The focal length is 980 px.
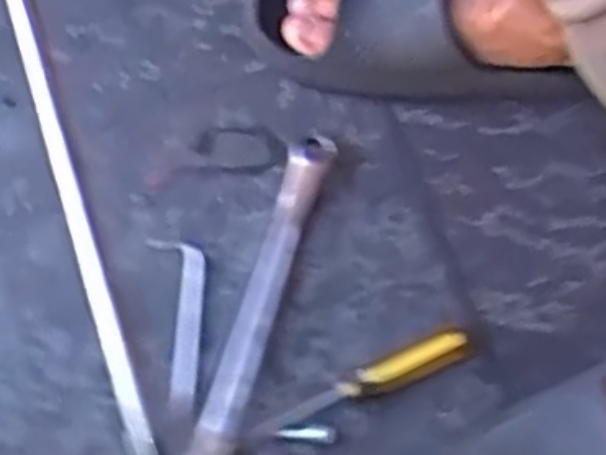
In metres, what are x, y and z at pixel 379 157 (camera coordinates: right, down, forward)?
(0.053, -0.049, 0.685)

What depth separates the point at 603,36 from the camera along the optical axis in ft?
1.461

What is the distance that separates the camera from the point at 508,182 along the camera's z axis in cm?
69.5

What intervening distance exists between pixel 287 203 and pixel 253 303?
72 millimetres

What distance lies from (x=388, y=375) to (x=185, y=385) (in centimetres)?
13.0

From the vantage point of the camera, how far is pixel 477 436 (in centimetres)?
62.9

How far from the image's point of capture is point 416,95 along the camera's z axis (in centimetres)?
69.2

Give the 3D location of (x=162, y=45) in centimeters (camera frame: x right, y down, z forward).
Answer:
(-10.0, -13.1, 68.9)

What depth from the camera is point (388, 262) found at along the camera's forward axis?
0.669m

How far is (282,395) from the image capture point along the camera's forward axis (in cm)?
63.1

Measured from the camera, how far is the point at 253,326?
0.639m

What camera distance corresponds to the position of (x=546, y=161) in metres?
0.700

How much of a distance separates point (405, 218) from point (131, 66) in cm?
21.9

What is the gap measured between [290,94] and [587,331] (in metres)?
0.258

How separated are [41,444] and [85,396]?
1.57 inches

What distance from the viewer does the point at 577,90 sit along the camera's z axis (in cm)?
70.3

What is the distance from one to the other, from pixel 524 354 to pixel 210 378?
211 millimetres

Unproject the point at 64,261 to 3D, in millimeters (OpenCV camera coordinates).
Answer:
(-158, 22, 642)
